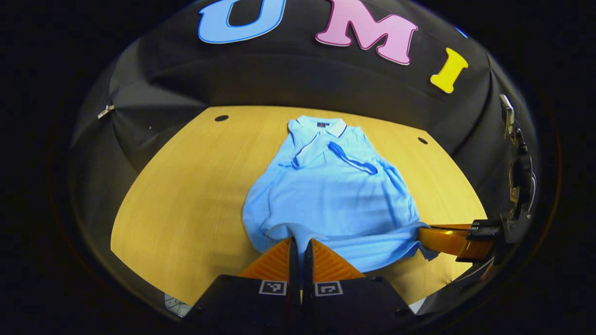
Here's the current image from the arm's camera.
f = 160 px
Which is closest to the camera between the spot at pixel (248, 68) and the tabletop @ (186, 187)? The tabletop @ (186, 187) is nearer the lens.
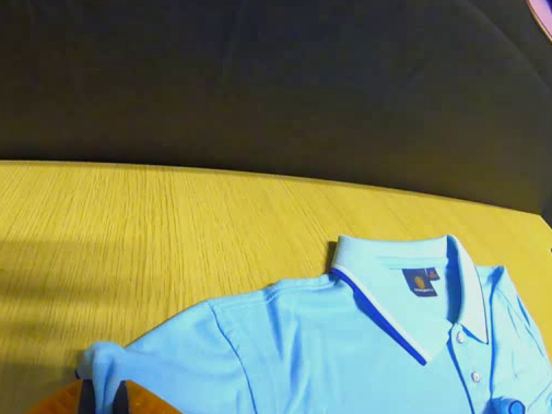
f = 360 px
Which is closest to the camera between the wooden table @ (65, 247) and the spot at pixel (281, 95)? The wooden table @ (65, 247) is nearer the lens.
